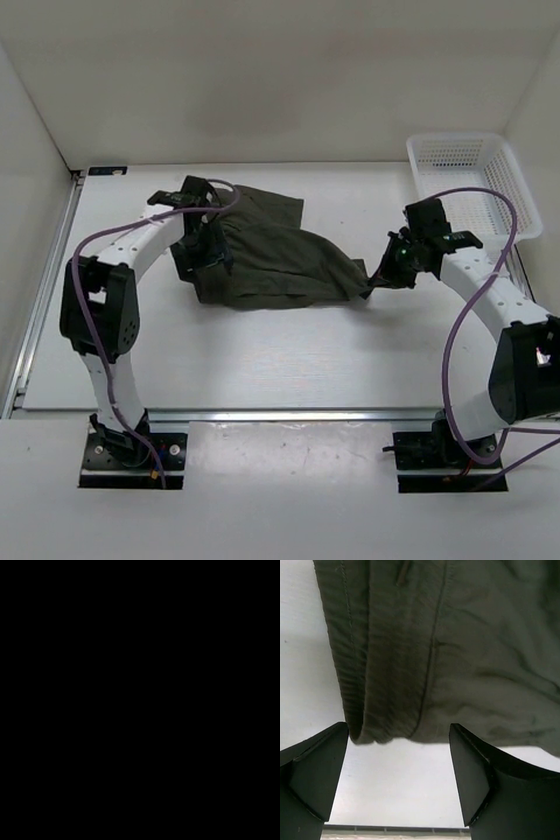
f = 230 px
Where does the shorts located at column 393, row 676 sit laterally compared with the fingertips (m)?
0.005 left
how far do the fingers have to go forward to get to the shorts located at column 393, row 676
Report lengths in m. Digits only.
0.056
